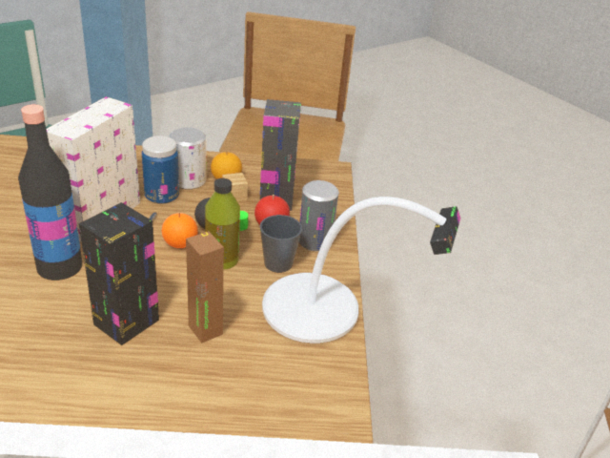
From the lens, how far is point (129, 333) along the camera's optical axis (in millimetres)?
1039

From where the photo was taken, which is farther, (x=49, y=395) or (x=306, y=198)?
(x=306, y=198)

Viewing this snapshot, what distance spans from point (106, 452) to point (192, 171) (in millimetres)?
1040

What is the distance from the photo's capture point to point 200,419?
3.083ft

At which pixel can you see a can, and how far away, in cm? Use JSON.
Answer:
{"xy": [317, 213], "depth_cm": 121.1}

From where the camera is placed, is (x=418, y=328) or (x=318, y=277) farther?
(x=418, y=328)

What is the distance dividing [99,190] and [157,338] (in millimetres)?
320

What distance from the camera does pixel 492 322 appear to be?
2.51 metres

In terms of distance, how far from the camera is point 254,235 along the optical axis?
50.94 inches

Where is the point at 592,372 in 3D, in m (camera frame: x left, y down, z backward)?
(-1.010, 0.504, -2.342)

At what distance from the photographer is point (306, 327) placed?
1.08 metres

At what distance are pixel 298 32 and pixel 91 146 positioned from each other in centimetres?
155.9

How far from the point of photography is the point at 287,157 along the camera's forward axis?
1.30 m

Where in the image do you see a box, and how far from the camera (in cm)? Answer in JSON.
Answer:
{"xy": [279, 149], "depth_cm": 128.7}

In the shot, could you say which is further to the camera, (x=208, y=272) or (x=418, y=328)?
(x=418, y=328)

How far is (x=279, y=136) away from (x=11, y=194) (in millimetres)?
548

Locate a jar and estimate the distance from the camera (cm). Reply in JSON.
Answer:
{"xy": [160, 170], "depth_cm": 130.0}

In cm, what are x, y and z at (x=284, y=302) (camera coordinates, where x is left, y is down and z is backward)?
(3.4, 12.3, -111.9)

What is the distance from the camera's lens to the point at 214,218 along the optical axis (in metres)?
1.14

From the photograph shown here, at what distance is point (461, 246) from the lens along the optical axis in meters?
2.88
